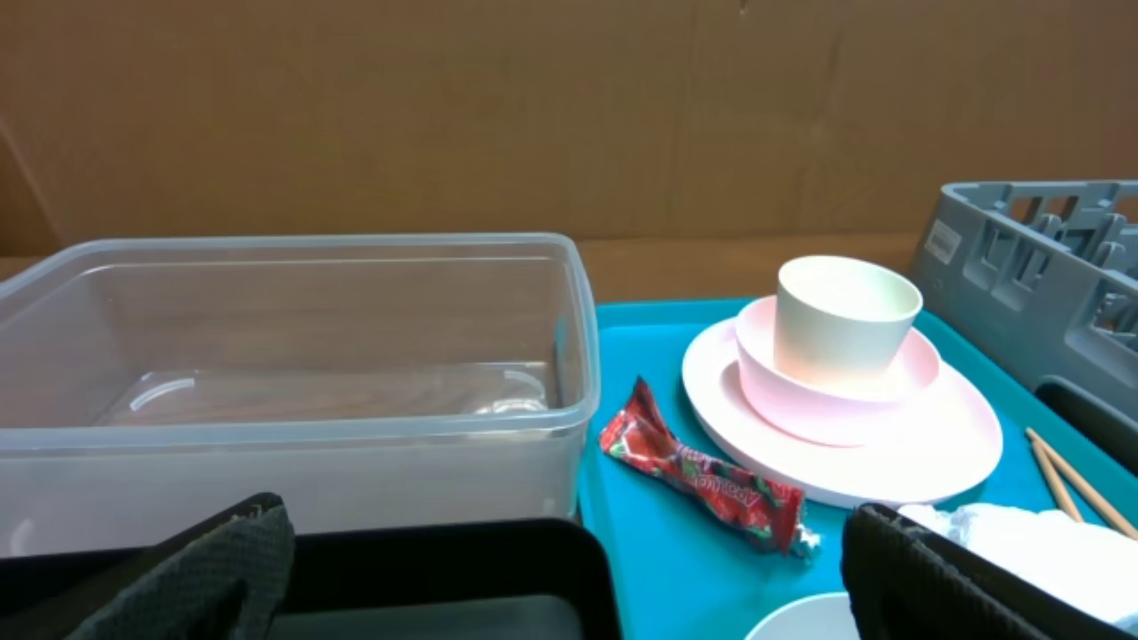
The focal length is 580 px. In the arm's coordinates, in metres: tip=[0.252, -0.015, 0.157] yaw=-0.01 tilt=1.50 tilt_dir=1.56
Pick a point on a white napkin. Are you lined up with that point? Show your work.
White napkin: at (1073, 557)
Going straight down, the gripper lands: below the picture
Error right in the picture ~ 0.213 m
Error up in the picture ~ 0.092 m
Picture right, in the arm's axes = (cos(yaw), sin(yaw)) = (cos(-0.01), sin(-0.01)) = (1.000, -0.010)
Picture up, in the arm's axes = (-sin(yaw), cos(yaw)) = (0.010, 1.000)
Move = error right * picture right + error up * picture up = 0.213 * (1.000, -0.010) + 0.092 * (0.010, 1.000) = (0.214, 0.090) m
Goal = tip + move = (0.252, -0.015) + (0.214, 0.090) = (0.466, 0.075) m
Length of the move = sqrt(0.214**2 + 0.090**2) = 0.232 m
Lined up (within 0.02 m)? 0.232 >= 0.02, so no
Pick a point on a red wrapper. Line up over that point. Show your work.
Red wrapper: at (756, 504)
Going straight down, the gripper lands: below the picture
Error right in the picture ~ 0.091 m
Error up in the picture ~ 0.126 m
Picture right, in the arm's axes = (cos(yaw), sin(yaw)) = (cos(-0.01), sin(-0.01)) = (1.000, -0.010)
Picture up, in the arm's axes = (-sin(yaw), cos(yaw)) = (0.010, 1.000)
Move = error right * picture right + error up * picture up = 0.091 * (1.000, -0.010) + 0.126 * (0.010, 1.000) = (0.092, 0.125) m
Goal = tip + move = (0.252, -0.015) + (0.092, 0.125) = (0.344, 0.110) m
Length of the move = sqrt(0.092**2 + 0.125**2) = 0.155 m
Lined up already (within 0.02 m)? 0.155 >= 0.02, so no
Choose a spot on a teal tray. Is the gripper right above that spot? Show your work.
Teal tray: at (701, 587)
Going straight down, the gripper lands: below the picture
Error right in the picture ~ 0.064 m
Error up in the picture ~ 0.102 m
Picture right, in the arm's axes = (cos(yaw), sin(yaw)) = (cos(-0.01), sin(-0.01)) = (1.000, -0.010)
Picture up, in the arm's axes = (-sin(yaw), cos(yaw)) = (0.010, 1.000)
Move = error right * picture right + error up * picture up = 0.064 * (1.000, -0.010) + 0.102 * (0.010, 1.000) = (0.065, 0.101) m
Goal = tip + move = (0.252, -0.015) + (0.065, 0.101) = (0.317, 0.086) m
Length of the move = sqrt(0.065**2 + 0.101**2) = 0.120 m
Lined up (within 0.02 m)? 0.120 >= 0.02, so no
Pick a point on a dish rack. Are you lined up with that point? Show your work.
Dish rack: at (1025, 260)
Going straight down, the gripper lands: below the picture
Error right in the picture ~ 0.313 m
Error up in the picture ~ 0.296 m
Picture right, in the arm's axes = (cos(yaw), sin(yaw)) = (cos(-0.01), sin(-0.01)) = (1.000, -0.010)
Picture up, in the arm's axes = (-sin(yaw), cos(yaw)) = (0.010, 1.000)
Move = error right * picture right + error up * picture up = 0.313 * (1.000, -0.010) + 0.296 * (0.010, 1.000) = (0.316, 0.293) m
Goal = tip + move = (0.252, -0.015) + (0.316, 0.293) = (0.568, 0.278) m
Length of the move = sqrt(0.316**2 + 0.293**2) = 0.431 m
Lined up (within 0.02 m)? 0.431 >= 0.02, so no
